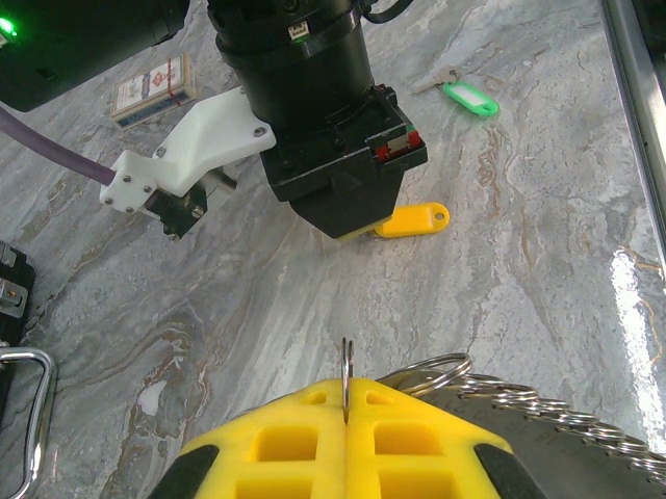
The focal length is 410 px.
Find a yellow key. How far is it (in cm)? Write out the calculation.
Pixel: (414, 220)
Edge pixels: (407, 206), (411, 236)
Size in pixels = √((411 − 407)² + (236 − 206)²) = 30 px
Actual size ≈ 2.0 cm
Depth = focal length × actual size / size in pixels = 410 × 2.0 / 30 = 27.3 cm
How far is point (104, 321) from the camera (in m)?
0.303
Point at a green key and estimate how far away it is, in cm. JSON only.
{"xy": [469, 100], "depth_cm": 29.2}
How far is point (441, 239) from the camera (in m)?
0.255
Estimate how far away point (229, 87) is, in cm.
40.3
